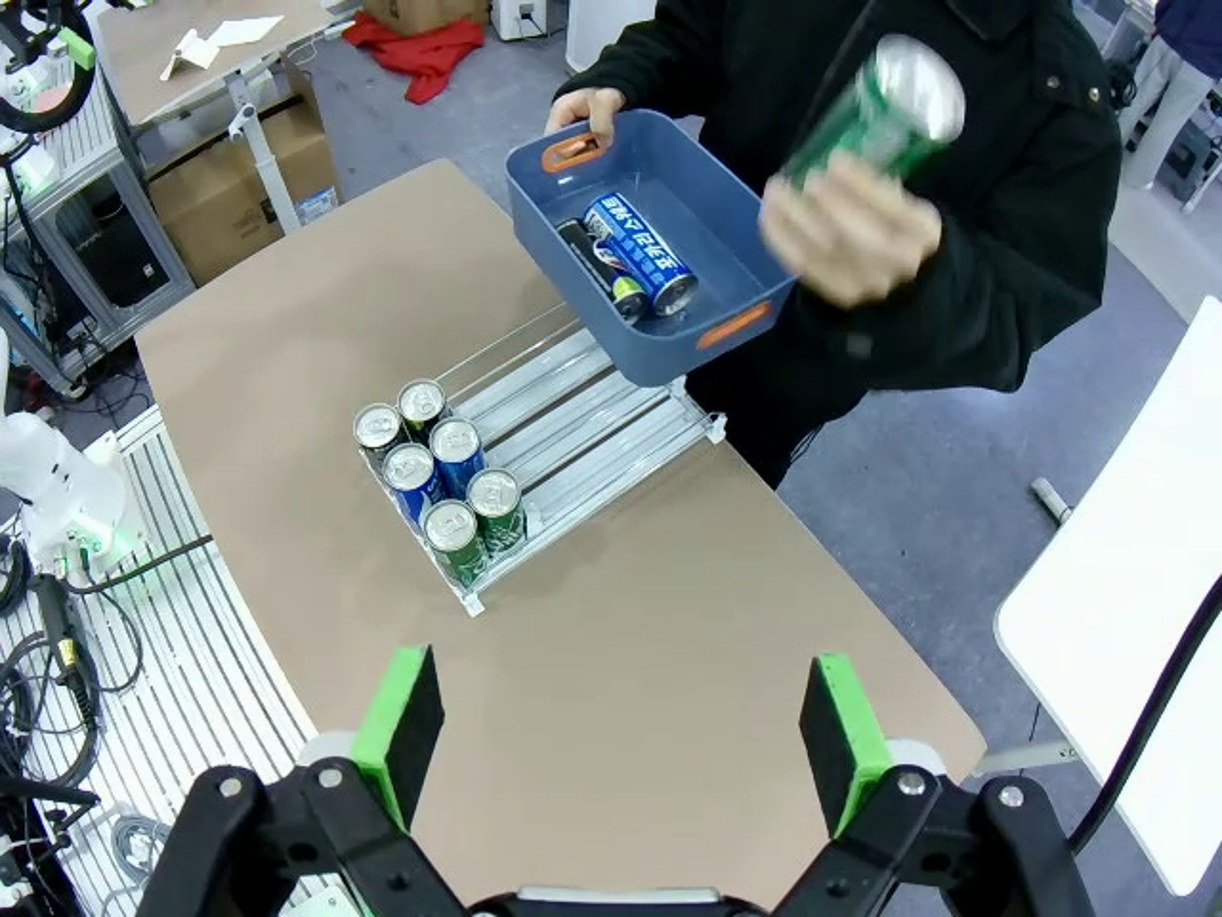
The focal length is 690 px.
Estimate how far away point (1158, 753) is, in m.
0.697
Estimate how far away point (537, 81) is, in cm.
250.4
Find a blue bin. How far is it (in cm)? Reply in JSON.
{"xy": [680, 190], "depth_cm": 70.5}
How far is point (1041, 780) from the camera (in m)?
1.492
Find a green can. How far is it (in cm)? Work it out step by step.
Pixel: (451, 530)
Edges: (432, 551), (480, 537)
Apparent span = sqrt((480 - 432)^2 + (551 - 537)^2) = 50 px
True span ≈ 4.7 cm
Depth = focal length * true span / apparent span = 690 * 4.7 / 50 = 64.9 cm
